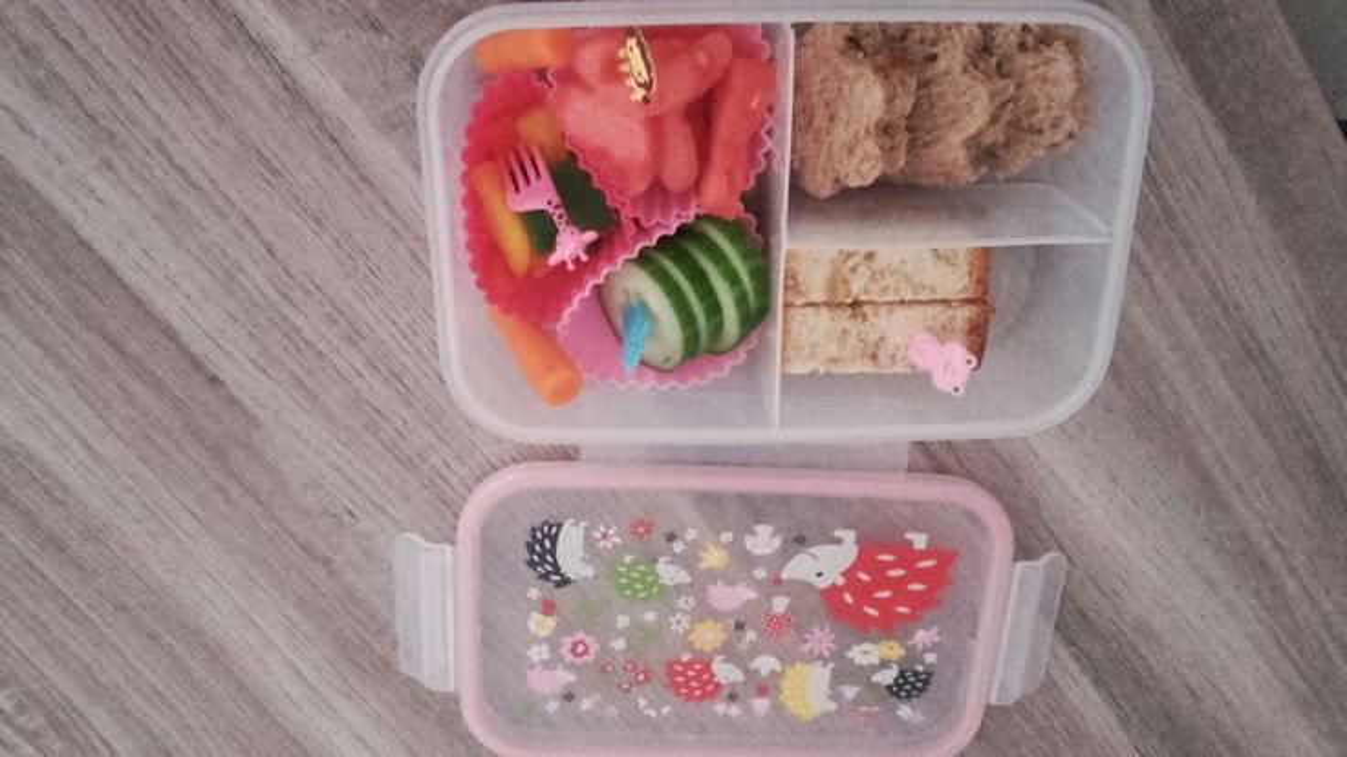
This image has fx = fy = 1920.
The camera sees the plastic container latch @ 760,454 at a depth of 62.3 cm.
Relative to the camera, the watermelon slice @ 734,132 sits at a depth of 53.4 cm.
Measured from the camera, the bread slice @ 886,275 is 56.2 cm away.
